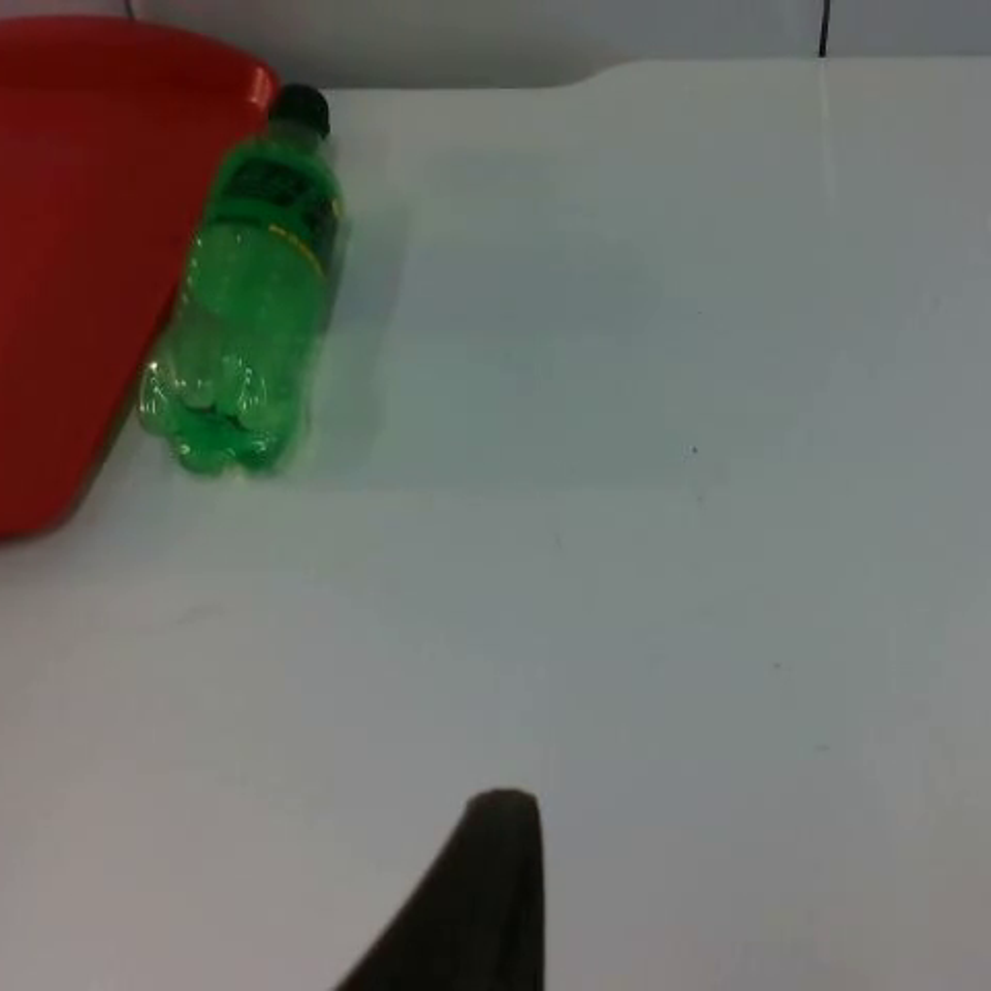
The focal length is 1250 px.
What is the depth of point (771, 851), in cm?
41.6
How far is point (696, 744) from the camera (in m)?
0.44
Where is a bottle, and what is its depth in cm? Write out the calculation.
Position in the image: (242, 312)
Edges: (189, 264), (331, 301)
Apparent size = sqrt((331 - 189)**2 + (301 - 264)**2) = 147 px
Physical size ~ 6.4 cm
Depth = focal length * physical size / apparent size = 1250 * 6.4 / 147 = 54.4 cm
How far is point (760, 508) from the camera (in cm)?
51.3
